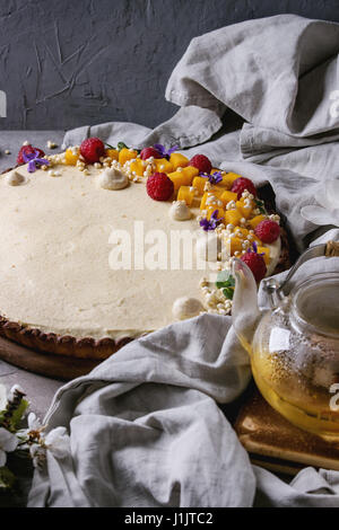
**Compare the depth of the green leaf seen at (18, 414) and the raspberry seen at (254, 264). Which is farther? Answer in JSON.**
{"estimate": "raspberry"}

**what is distance between the green leaf seen at (18, 414) and the raspberry seen at (254, 264)
In centimeters, please. Answer in JSON.**
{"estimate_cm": 22.1}

